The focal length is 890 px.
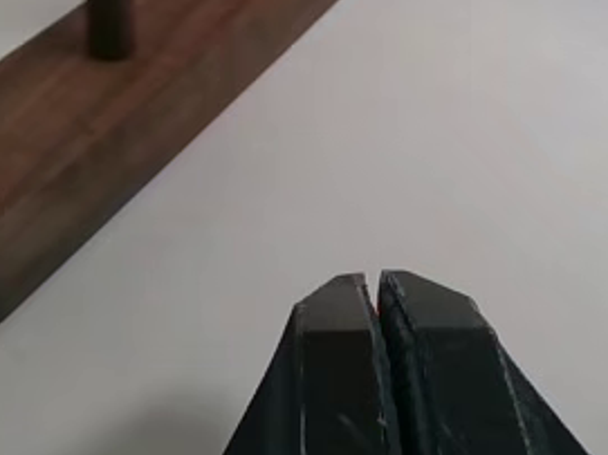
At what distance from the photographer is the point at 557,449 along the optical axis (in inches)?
2.70

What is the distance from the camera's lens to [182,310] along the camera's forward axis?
135mm

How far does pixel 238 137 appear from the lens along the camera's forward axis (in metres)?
0.16

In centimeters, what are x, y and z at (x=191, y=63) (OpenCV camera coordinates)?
(-1.8, -2.7, 14.5)

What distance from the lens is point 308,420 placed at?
68mm

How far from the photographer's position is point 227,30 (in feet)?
0.50

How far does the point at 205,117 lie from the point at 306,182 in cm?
2.2

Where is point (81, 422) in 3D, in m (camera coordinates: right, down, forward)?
(-0.030, 0.027, 0.120)

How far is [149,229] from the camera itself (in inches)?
5.68

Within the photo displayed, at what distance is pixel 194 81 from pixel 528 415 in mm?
94

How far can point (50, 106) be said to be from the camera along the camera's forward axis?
5.17 inches

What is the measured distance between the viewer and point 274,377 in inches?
2.94

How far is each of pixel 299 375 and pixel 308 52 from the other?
0.12 metres

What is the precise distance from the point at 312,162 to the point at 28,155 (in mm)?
55

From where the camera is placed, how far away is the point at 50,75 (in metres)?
0.14

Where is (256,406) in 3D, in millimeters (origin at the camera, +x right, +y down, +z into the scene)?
(-4, 15, 73)
